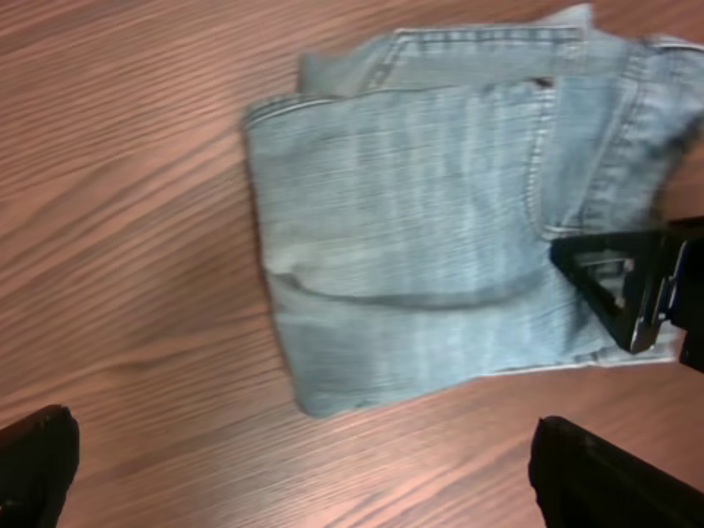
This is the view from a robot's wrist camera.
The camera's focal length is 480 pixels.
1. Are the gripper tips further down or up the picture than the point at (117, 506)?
up
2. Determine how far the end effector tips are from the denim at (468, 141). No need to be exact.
0.26 m
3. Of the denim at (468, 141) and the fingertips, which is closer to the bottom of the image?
the fingertips
